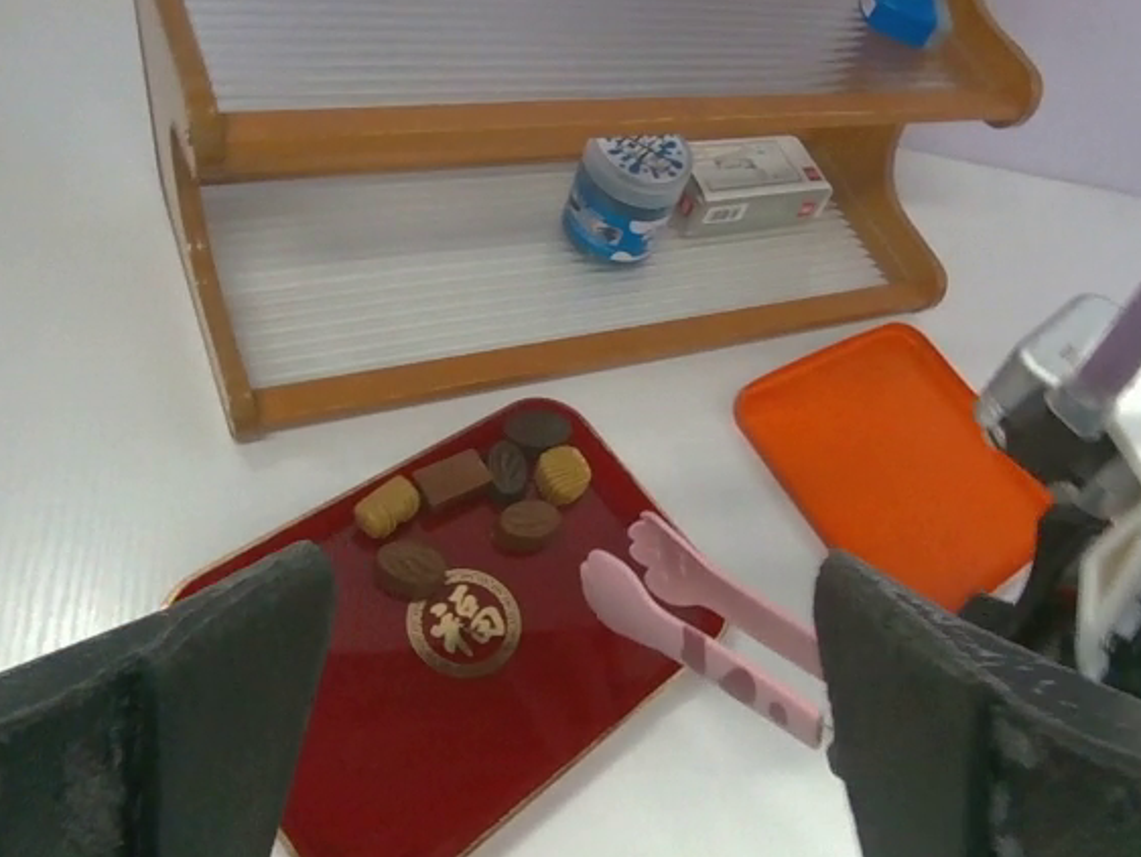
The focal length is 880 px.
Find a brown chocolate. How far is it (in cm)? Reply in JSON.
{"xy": [447, 480], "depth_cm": 45.0}
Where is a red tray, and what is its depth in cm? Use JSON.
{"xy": [437, 748], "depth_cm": 39.4}
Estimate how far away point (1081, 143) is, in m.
0.789
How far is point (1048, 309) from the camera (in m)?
0.708
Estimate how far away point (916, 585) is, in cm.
52.2
